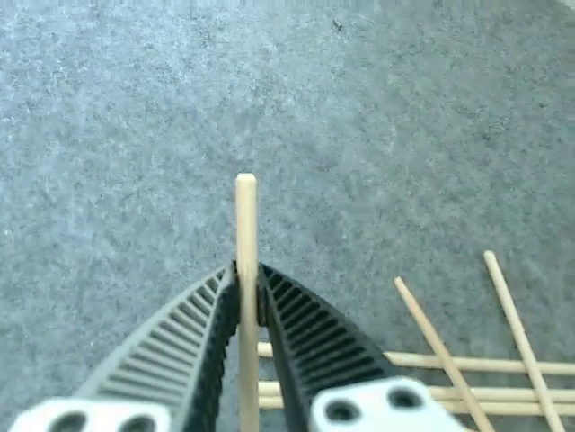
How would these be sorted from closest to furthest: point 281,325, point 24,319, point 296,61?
point 281,325 → point 24,319 → point 296,61

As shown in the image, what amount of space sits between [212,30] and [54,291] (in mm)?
169

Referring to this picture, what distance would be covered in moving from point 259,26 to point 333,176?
110 millimetres

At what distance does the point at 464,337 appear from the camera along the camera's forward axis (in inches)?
7.74

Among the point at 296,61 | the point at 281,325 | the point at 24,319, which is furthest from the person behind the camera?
the point at 296,61

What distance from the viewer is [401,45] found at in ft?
0.867

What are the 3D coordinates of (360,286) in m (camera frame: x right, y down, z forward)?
(0.036, 0.033, 0.199)

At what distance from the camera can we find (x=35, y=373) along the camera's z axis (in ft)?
0.541

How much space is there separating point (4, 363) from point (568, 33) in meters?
0.394

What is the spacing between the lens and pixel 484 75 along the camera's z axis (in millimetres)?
265

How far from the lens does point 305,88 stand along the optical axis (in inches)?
9.38

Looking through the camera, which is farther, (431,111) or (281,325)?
(431,111)

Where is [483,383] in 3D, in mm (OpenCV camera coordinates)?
(91, 76, 188)

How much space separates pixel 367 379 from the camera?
0.082 m

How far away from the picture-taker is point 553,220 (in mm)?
231

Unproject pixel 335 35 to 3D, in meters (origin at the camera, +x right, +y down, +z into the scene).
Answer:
(0.031, -0.116, 0.258)

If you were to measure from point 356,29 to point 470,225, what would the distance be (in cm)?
14.4

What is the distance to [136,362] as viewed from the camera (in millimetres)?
86

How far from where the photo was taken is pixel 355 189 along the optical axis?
0.719 feet

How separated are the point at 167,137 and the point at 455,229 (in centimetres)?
16.1

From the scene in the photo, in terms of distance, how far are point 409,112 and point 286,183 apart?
9.3 cm

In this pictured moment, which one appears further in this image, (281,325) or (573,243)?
(573,243)
